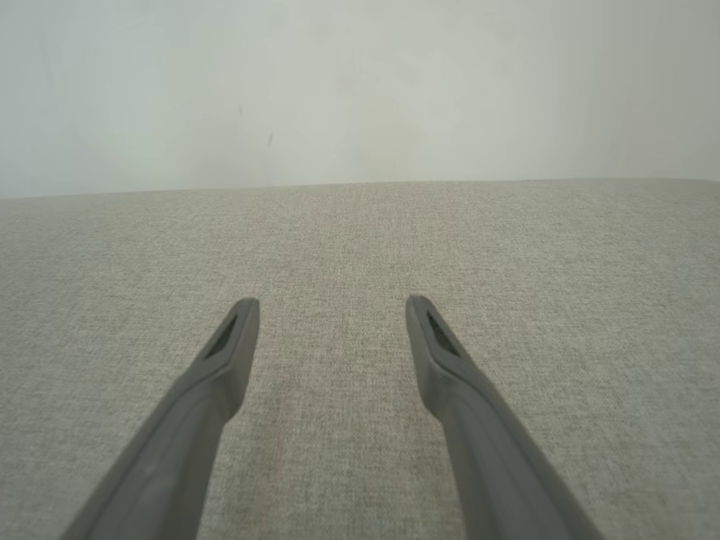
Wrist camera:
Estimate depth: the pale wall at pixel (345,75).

0.459 m.

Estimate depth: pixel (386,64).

0.451 m.

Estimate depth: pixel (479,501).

0.062 m.

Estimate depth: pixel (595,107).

0.466 m.

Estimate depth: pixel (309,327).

0.161 m.

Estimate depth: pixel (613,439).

0.117 m.

